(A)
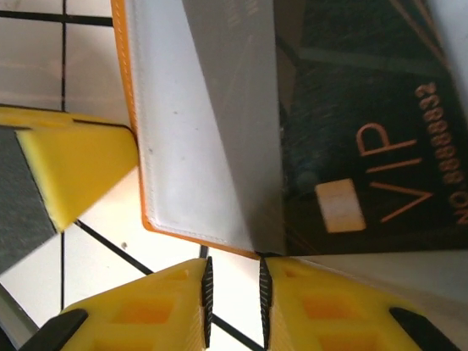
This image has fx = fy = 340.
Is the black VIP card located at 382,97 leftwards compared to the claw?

No.

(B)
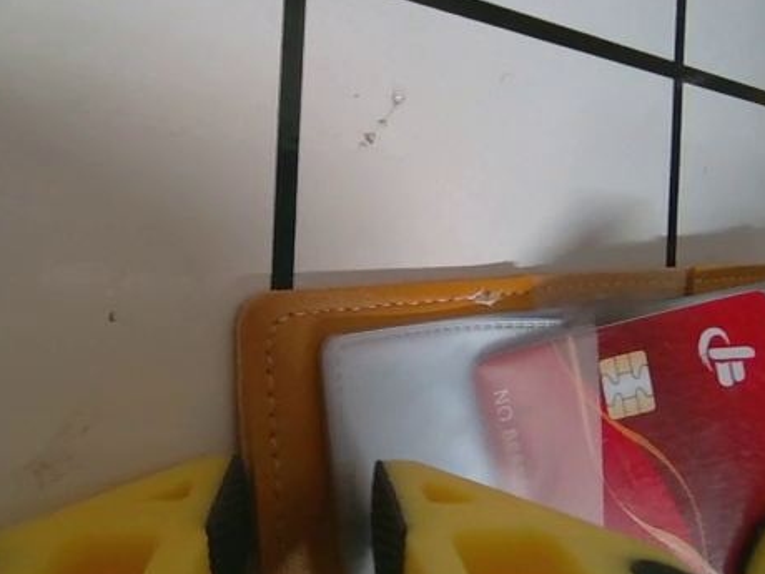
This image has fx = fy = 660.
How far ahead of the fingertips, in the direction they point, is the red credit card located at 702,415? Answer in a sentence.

Counting only the direction the gripper points, the red credit card located at 702,415 is ahead of the jaw tips by 2.3 centimeters.

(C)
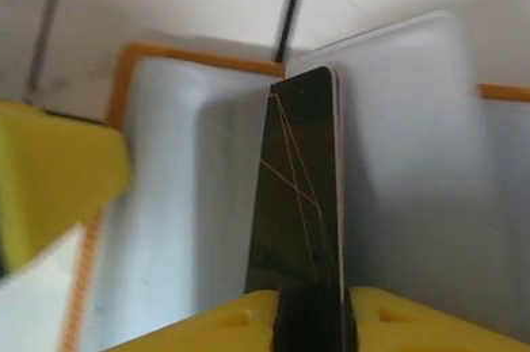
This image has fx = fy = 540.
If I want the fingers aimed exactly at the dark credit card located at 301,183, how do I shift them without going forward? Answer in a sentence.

Along its own axes, the gripper should go toward the dark credit card located at 301,183 by 0.2 centimeters to the left and 1.3 centimeters up.

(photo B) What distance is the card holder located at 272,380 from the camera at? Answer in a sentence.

The camera's distance to the card holder located at 272,380 comes out to 9.2 centimeters.

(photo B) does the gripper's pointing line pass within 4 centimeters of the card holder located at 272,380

Yes.

